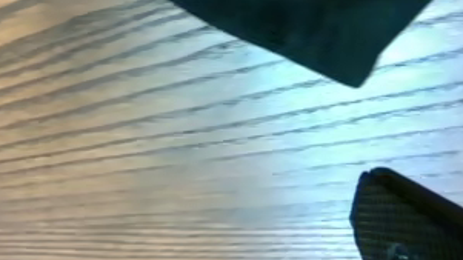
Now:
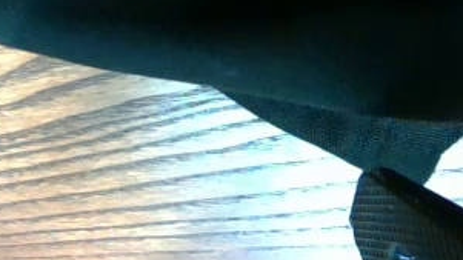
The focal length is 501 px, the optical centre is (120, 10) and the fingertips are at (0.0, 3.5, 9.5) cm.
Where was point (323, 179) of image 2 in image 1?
[274, 84]
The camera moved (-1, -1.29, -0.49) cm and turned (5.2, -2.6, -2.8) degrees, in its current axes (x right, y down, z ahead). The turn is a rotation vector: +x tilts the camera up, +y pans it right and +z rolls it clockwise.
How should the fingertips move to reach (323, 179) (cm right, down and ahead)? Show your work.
Match in image 1: (274, 84)
Lens distortion: small
Without the rotation = (274, 84) rotated by (-5.2, 2.6, 2.8) degrees = (297, 141)
Disparity in y = 141 - 179 = -38 px
Pixels from centre = 141 - 10 = 131 px
Depth = (focal length × move down - pixels from centre × move ahead) / disparity = (501 × (-1.29) - 131 × (-0.49)) / (-38) = (-646.29 - (-64.19)) / (-38) = -582.1 / (-38) = 15.3 cm
Right of the camera = (x - centre x) × depth / focal length = (323 - 120) × 15.3 / 501 = 6.2 cm
Down from the camera = (y - centre y) × depth / focal length = (179 - 10) × 15.3 / 501 = 5.2 cm
From the fingertips = (right, down, depth) - fingertips = (6.2, 5.2, 15.3) - (0.0, 3.5, 9.5) = (6.2, 1.7, 5.8) cm
Between the fingers? no
